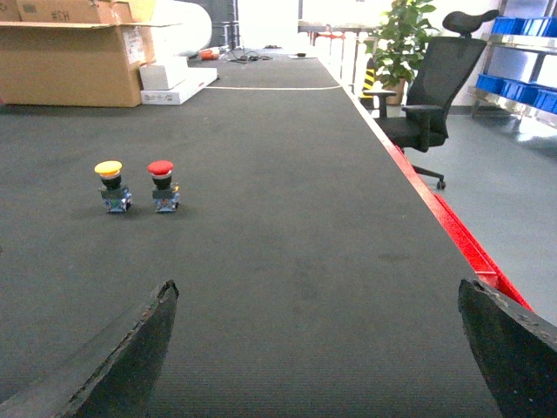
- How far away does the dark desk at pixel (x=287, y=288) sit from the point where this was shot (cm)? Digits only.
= 41.9
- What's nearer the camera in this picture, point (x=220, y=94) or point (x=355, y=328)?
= point (x=355, y=328)
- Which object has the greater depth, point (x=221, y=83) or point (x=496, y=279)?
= point (x=221, y=83)
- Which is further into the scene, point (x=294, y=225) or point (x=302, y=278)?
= point (x=294, y=225)
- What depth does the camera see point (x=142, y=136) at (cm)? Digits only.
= 91.3
